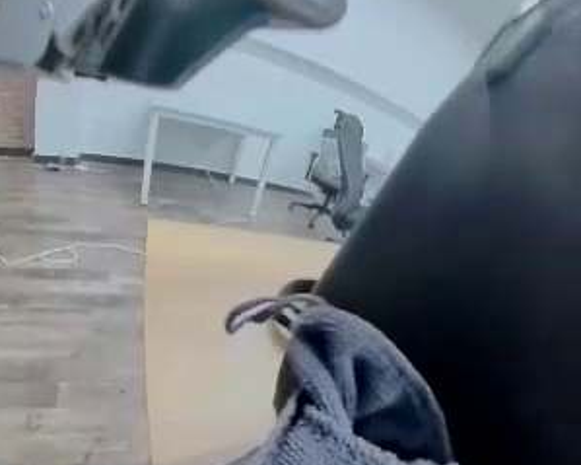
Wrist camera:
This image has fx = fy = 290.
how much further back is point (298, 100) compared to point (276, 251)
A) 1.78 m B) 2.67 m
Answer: B) 2.67 m
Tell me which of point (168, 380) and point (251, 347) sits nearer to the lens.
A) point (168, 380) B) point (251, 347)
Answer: A) point (168, 380)
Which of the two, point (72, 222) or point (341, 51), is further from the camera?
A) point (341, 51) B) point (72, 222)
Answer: A) point (341, 51)
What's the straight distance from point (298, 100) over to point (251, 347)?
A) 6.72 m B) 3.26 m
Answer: B) 3.26 m
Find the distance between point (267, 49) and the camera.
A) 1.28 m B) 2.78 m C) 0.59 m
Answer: B) 2.78 m
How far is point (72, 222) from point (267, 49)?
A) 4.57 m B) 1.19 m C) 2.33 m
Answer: C) 2.33 m
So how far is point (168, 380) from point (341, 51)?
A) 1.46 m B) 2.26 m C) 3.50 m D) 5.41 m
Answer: C) 3.50 m
